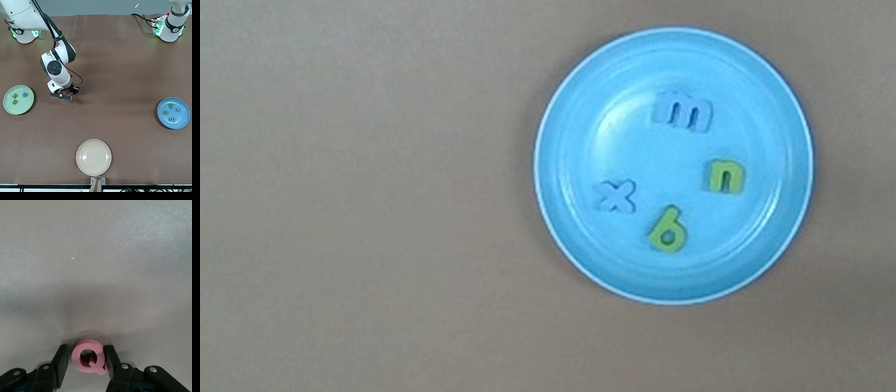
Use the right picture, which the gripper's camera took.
Q1. depth from camera for the blue plate at (575, 228)
I need it in centimetres.
A1. 59.7

Q2. To pick up the blue plate at (575, 228), how wide is it across, in centimetres?
A2. 20.1

